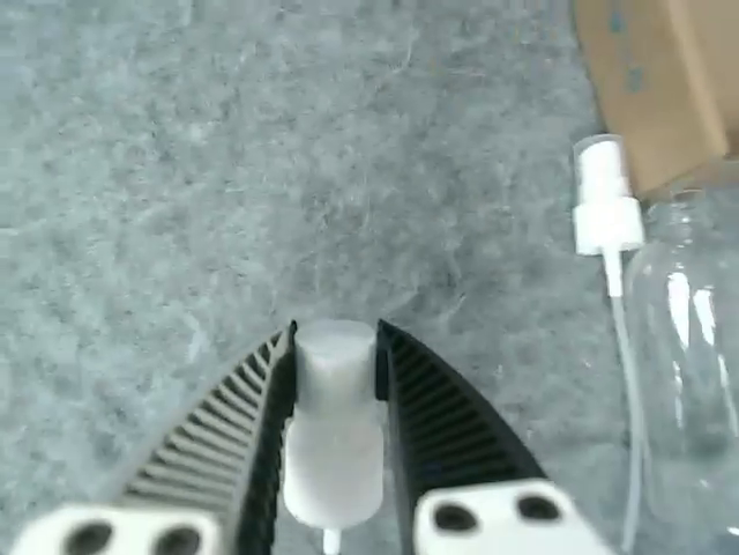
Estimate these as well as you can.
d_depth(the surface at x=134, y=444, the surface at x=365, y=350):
2.7 inches
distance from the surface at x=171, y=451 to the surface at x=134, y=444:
4.7 inches
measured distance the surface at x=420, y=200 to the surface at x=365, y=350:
4.0 inches
